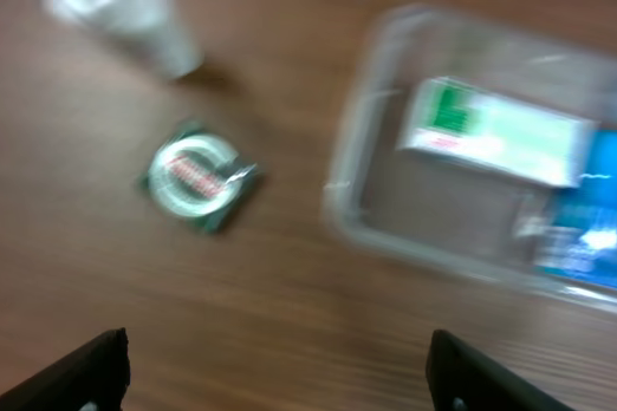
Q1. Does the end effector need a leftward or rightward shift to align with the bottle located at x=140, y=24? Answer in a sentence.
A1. Pretty sure it's left.

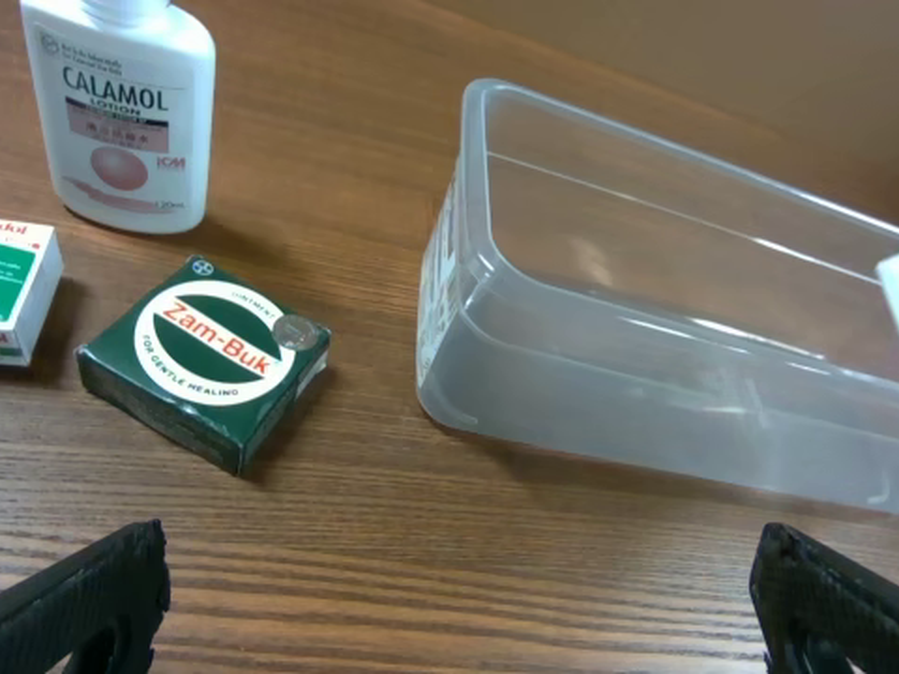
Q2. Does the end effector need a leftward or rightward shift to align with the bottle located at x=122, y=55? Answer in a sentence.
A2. Pretty sure it's left.

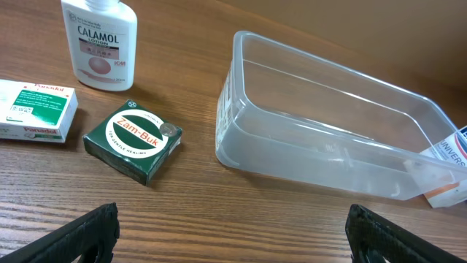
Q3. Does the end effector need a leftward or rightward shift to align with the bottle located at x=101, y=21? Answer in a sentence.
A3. Pretty sure it's left.

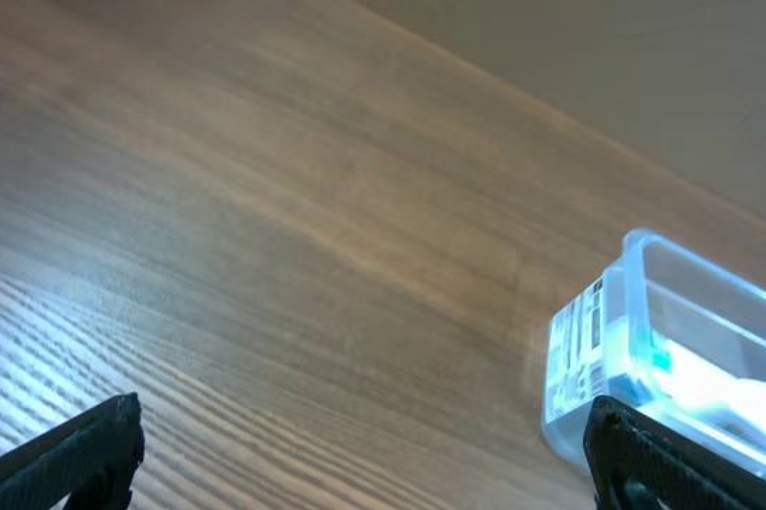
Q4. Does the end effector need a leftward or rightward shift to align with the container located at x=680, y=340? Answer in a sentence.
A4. Pretty sure it's right.

